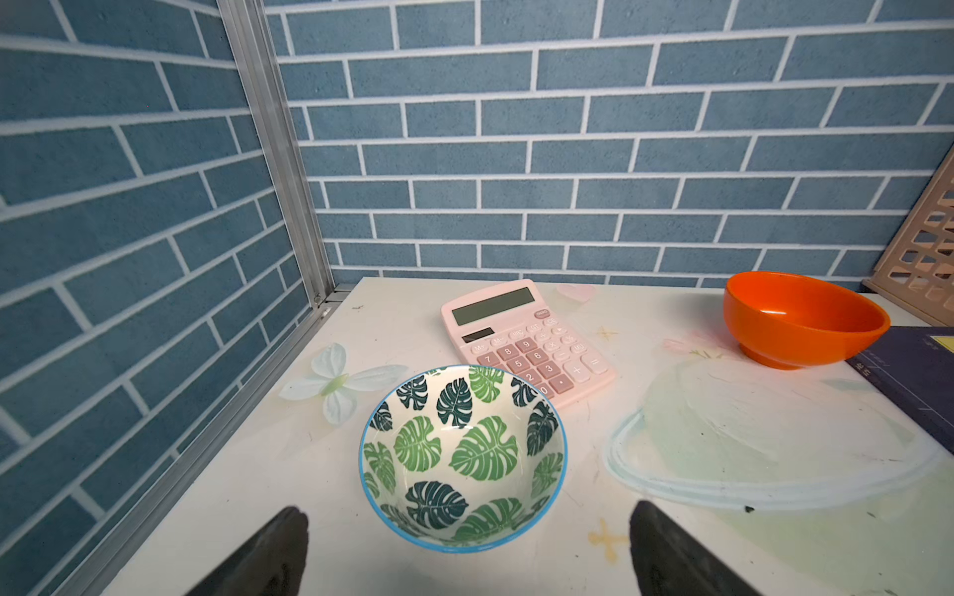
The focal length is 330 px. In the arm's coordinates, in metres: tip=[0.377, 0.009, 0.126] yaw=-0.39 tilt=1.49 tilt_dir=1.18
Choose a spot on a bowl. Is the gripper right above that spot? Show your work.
Bowl: at (462, 458)
Spot straight below the gripper: below the picture
Error right in the picture ~ -0.005 m
Error up in the picture ~ 0.103 m
Picture right, in the arm's axes = (cos(yaw), sin(yaw)) = (cos(-0.39), sin(-0.39)) = (0.925, -0.380)
Picture up, in the arm's axes = (-sin(yaw), cos(yaw)) = (0.380, 0.925)
Move = error right * picture right + error up * picture up = -0.005 * (0.925, -0.380) + 0.103 * (0.380, 0.925) = (0.035, 0.097) m
New position = tip + move = (0.377, 0.009) + (0.035, 0.097) = (0.412, 0.106) m
Length of the move = sqrt(0.035**2 + 0.097**2) = 0.103 m
Lined up (within 0.02 m)? 0.103 >= 0.02, so no
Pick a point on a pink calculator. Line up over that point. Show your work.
Pink calculator: at (505, 330)
Spot straight below the gripper: below the picture
Error right in the picture ~ 0.037 m
Error up in the picture ~ 0.225 m
Picture right, in the arm's axes = (cos(yaw), sin(yaw)) = (cos(-0.39), sin(-0.39)) = (0.925, -0.380)
Picture up, in the arm's axes = (-sin(yaw), cos(yaw)) = (0.380, 0.925)
Move = error right * picture right + error up * picture up = 0.037 * (0.925, -0.380) + 0.225 * (0.380, 0.925) = (0.120, 0.194) m
New position = tip + move = (0.377, 0.009) + (0.120, 0.194) = (0.497, 0.203) m
Length of the move = sqrt(0.120**2 + 0.194**2) = 0.228 m
Lined up before the move (within 0.02 m)? 0.228 >= 0.02, so no
